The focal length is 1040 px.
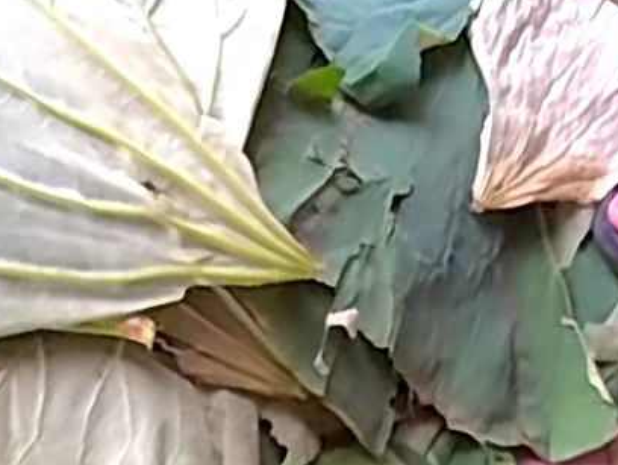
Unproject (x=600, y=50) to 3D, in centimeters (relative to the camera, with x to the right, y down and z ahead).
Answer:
(21.0, -13.1, 73.8)

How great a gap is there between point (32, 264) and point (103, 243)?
0.03 m

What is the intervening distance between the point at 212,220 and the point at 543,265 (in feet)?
0.89

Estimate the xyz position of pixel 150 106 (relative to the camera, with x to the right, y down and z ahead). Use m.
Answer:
(-0.076, -0.060, 0.502)

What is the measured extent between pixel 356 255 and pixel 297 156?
6.3cm

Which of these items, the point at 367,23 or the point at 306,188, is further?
the point at 367,23

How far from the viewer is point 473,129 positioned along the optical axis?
682 millimetres

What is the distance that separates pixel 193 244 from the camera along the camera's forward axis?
49.0 centimetres

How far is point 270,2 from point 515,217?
0.695 ft

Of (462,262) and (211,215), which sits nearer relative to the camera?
(211,215)

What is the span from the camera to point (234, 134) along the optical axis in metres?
0.52

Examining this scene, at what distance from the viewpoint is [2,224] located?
0.45 metres

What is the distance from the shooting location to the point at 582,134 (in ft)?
2.34

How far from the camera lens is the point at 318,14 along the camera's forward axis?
0.64m

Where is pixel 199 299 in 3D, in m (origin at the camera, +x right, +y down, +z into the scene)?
(-0.053, 0.032, 0.508)

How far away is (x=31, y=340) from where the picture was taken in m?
0.46

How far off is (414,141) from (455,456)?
7.52 inches

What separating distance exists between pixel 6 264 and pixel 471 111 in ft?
1.15

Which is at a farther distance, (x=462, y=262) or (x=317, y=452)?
(x=462, y=262)

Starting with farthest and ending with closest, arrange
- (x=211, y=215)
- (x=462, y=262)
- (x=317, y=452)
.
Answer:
(x=462, y=262), (x=317, y=452), (x=211, y=215)

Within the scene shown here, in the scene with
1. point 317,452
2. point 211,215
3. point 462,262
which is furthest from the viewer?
point 462,262

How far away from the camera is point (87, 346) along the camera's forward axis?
473 millimetres

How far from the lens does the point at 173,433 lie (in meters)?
0.48
